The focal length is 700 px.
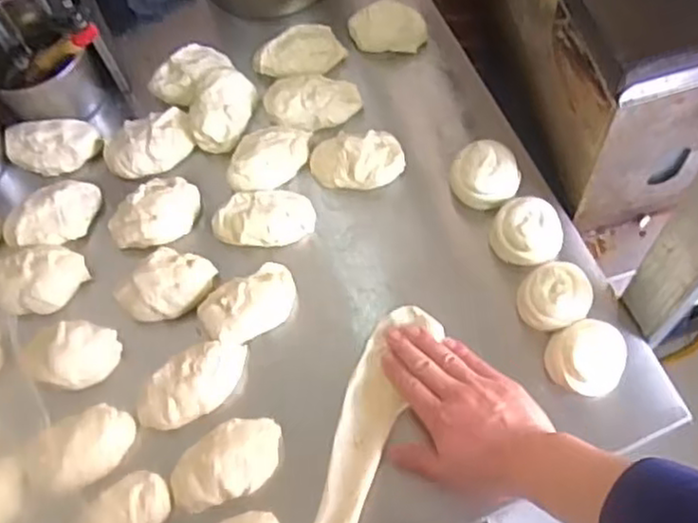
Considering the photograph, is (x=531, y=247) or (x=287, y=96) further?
(x=287, y=96)

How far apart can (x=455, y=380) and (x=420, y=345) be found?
51mm

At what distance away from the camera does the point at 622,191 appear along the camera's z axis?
2.317ft

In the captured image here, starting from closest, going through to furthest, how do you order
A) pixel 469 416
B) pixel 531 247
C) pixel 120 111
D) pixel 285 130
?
pixel 469 416 < pixel 531 247 < pixel 285 130 < pixel 120 111

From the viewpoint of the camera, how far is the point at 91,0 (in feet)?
2.89

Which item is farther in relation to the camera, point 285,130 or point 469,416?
point 285,130

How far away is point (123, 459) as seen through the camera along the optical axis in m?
0.65

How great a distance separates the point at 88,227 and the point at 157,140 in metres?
0.12

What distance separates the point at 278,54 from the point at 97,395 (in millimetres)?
414

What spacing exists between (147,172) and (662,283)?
0.53 metres

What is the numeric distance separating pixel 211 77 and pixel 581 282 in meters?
0.46

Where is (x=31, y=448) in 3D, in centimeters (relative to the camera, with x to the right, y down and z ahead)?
(-28.6, 17.3, 64.6)

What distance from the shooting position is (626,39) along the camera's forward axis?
71.4cm

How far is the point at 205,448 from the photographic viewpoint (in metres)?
0.62

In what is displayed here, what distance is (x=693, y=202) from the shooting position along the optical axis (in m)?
0.50

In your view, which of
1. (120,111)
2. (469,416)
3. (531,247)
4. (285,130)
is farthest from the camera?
(120,111)

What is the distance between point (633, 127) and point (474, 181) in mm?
162

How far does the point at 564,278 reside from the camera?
2.086ft

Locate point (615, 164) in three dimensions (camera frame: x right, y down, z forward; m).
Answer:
(0.248, -0.087, 0.645)

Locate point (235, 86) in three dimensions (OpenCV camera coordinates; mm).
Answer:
(-118, -183, 798)

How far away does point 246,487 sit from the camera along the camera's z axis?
60.9 centimetres

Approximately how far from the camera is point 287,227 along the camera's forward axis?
725mm
